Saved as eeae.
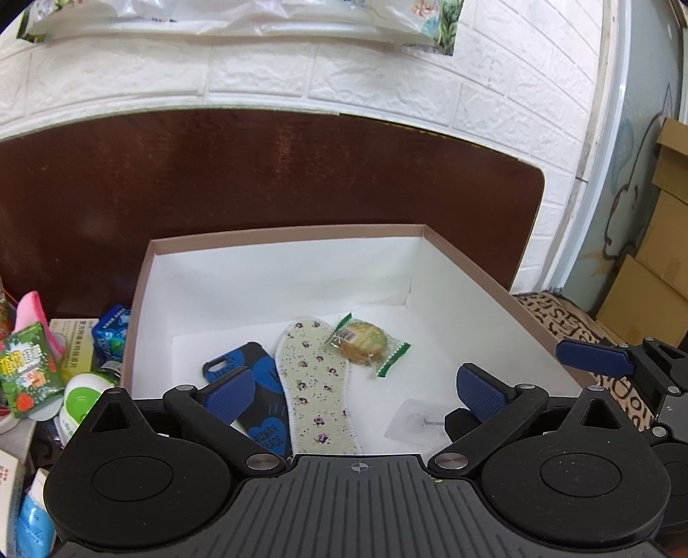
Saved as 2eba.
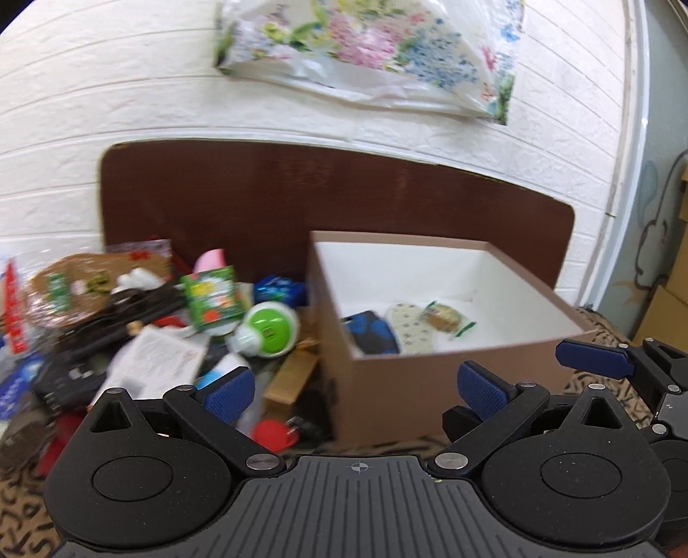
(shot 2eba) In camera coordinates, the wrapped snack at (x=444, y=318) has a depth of 47 cm.
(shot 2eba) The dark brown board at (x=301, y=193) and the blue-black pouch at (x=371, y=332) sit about 21 cm from each other.
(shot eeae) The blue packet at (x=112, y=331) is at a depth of 23 cm.
